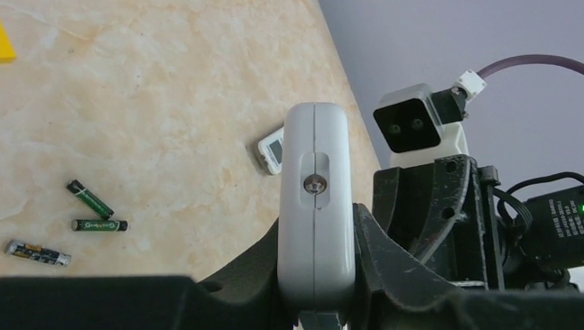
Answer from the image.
**Question:** please estimate depth for point <189, 1>
Measure in centimeters.
**Answer:** 52.0

**Question:** Which is farther from the spot the photo was taken from, point <248, 223> or point <317, 179>?
**Answer:** point <248, 223>

**Question:** Work out which of point <563, 246> and point <111, 88> is closer to the camera.
**Answer:** point <563, 246>

**Question:** delta depth point <19, 141> vs point <438, 106> (centimeters)?
**Answer:** 6.4

